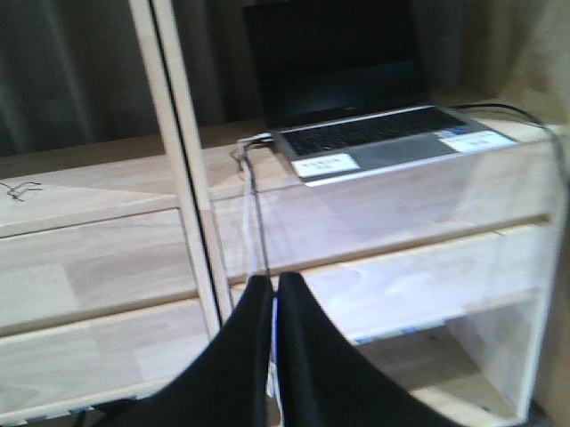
Taking depth into account, what's the distance between point [210, 221] and point [177, 328]?
(A) 8 cm (B) 12 cm (C) 18 cm
=> C
Taking depth into account, what's the distance between point [409, 108] and point [394, 60]?
(A) 17 cm (B) 9 cm
=> B
Taking depth into account, what's the distance between point [516, 68] and point [497, 285]?
(A) 71 cm (B) 37 cm
=> B
Please report the distance between the lens and point [210, 221].
(A) 61 cm (B) 101 cm
=> A
Looking at this photo, would you say point [394, 60] is nearer to the camera than point [177, 328]?
(A) No (B) Yes
=> A
Let me know the depth of point [516, 68].
(A) 77 cm (B) 260 cm (C) 479 cm (D) 141 cm
=> A
Is point [418, 276] in excess of 30 cm from the lens?
(A) Yes (B) No
=> A
Given 200 cm, is point [409, 108] nearer the camera than that?
(A) Yes (B) No
=> A
